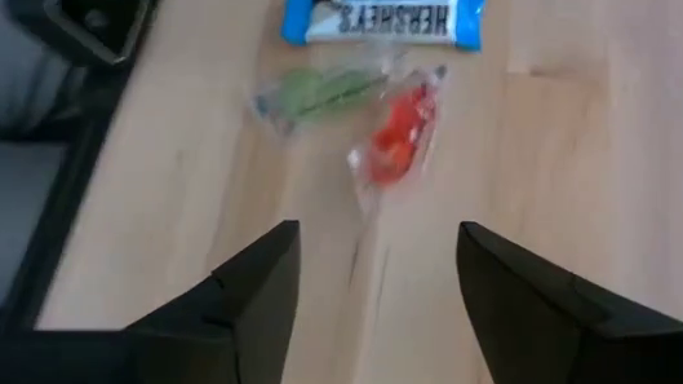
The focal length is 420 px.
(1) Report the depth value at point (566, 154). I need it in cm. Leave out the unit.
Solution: 17.2
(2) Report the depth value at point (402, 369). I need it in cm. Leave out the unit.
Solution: 16.0
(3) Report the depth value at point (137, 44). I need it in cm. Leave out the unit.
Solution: 21.4
